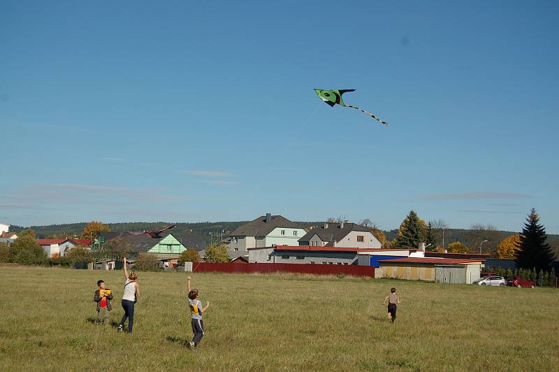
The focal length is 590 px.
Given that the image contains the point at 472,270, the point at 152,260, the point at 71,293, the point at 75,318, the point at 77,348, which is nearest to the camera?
the point at 77,348

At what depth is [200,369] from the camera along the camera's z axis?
12.5 meters

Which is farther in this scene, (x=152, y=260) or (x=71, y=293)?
(x=152, y=260)

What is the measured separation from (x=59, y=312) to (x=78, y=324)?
343cm

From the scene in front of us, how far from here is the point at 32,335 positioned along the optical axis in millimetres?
16219

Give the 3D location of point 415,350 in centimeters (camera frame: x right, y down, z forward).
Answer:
(362, 438, 1562)

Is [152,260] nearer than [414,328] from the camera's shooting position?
No

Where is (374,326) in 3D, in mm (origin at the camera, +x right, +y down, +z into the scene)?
(3313, 4891, 20391)

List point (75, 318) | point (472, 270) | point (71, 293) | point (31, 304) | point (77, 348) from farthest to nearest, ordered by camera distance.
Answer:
point (472, 270)
point (71, 293)
point (31, 304)
point (75, 318)
point (77, 348)

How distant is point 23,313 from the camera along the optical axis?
20.6m

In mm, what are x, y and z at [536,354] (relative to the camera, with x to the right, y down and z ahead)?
(6911, 4523, 15797)

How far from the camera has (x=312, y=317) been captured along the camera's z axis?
22422 millimetres

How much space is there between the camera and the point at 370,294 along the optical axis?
3597cm

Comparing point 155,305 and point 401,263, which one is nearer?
point 155,305

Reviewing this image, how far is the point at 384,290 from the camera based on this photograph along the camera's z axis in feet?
136

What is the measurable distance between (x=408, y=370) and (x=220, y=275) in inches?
1915

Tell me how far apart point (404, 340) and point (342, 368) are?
17.2ft

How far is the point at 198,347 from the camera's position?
1529 cm

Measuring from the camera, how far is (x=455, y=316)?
24516mm

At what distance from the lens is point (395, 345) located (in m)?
16.7

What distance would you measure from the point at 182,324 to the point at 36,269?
53044 mm

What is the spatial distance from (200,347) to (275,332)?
143 inches

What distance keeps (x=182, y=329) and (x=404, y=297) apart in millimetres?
18967
